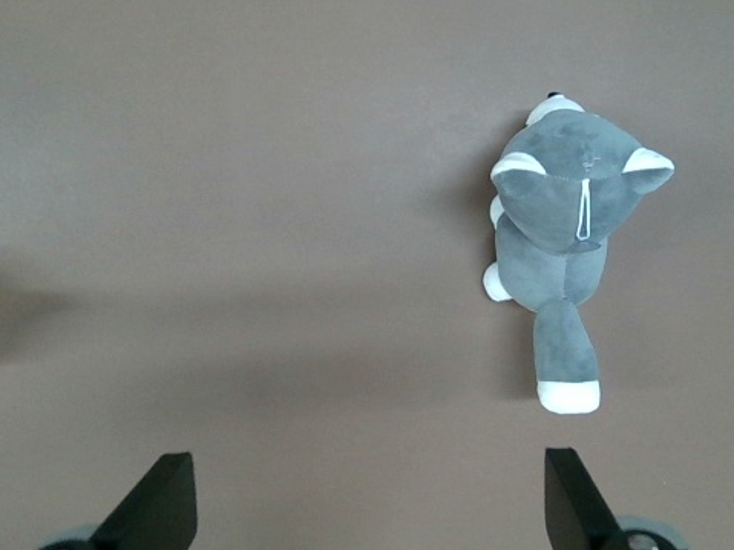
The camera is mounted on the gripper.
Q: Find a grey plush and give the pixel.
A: (570,225)
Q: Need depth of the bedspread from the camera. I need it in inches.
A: No bedspread in this image
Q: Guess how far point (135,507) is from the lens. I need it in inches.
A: 5.0
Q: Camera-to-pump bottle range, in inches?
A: Not in frame
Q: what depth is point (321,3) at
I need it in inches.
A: 22.5
